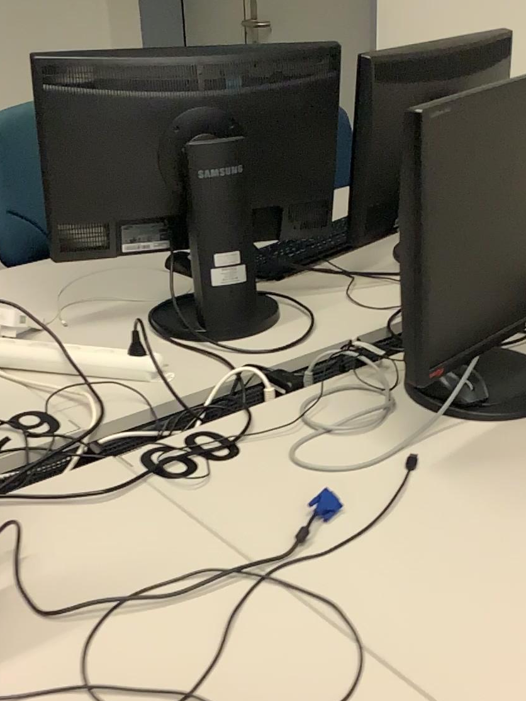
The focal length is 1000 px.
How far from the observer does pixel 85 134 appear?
5.75 ft

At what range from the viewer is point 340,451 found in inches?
56.1

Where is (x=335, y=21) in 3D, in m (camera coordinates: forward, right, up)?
(3.41, 0.24, 1.08)

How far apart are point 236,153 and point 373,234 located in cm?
45

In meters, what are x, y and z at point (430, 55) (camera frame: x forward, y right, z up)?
(2.08, 0.34, 0.60)

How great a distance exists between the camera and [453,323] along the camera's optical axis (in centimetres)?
143

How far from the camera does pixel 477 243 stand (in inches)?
54.8

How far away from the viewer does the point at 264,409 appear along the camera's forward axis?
1.56 metres

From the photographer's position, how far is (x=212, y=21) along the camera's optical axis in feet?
13.2

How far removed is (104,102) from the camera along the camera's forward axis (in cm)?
174

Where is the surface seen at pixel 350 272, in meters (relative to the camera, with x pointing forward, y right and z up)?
(2.12, 0.18, 0.16)

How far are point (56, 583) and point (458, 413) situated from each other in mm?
663

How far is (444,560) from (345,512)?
0.51ft

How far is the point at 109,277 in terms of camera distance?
207 centimetres

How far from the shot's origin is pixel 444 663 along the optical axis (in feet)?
3.33
